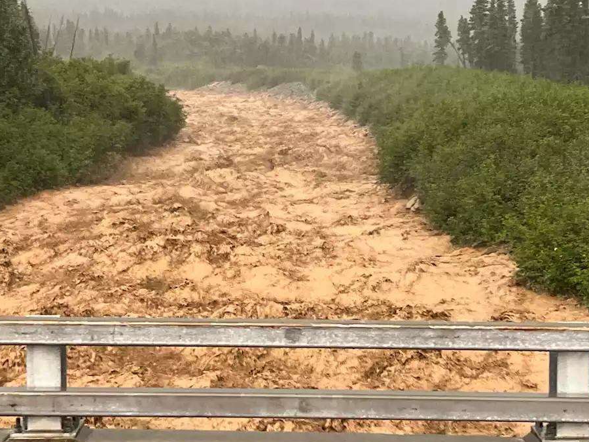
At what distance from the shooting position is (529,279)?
39.7 ft

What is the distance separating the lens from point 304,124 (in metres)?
46.8

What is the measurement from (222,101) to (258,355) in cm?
6242

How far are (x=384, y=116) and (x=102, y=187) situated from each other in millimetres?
16599

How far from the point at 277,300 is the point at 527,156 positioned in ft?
23.7

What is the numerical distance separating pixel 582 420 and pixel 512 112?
1669 cm

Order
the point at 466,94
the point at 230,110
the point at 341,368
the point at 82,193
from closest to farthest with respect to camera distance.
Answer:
1. the point at 341,368
2. the point at 82,193
3. the point at 466,94
4. the point at 230,110

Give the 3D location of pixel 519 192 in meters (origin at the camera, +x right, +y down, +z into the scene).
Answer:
(4.60, -0.58, 15.20)

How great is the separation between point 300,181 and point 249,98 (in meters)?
53.9

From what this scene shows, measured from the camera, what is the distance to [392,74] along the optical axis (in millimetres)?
51796

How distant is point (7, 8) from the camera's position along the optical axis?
87.7ft

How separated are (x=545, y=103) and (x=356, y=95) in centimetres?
2721

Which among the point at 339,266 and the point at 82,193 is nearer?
the point at 339,266

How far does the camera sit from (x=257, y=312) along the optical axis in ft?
38.9

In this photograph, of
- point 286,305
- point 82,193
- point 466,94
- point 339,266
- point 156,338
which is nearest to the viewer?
point 156,338

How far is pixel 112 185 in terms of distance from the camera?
2437 cm

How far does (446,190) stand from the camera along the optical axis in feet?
55.4

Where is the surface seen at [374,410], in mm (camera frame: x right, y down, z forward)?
(441, 1041, 4018)

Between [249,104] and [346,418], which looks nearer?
[346,418]

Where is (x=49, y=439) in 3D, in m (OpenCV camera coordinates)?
(-1.38, 1.22, 4.03)

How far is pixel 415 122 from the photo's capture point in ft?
77.2

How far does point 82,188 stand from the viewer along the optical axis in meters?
23.2

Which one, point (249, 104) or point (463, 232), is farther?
point (249, 104)
